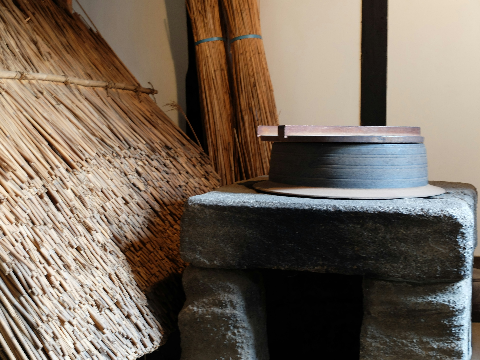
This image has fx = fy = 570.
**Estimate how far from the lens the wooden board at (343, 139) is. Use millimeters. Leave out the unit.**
1448

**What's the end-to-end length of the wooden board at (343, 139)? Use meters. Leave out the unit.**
0.420

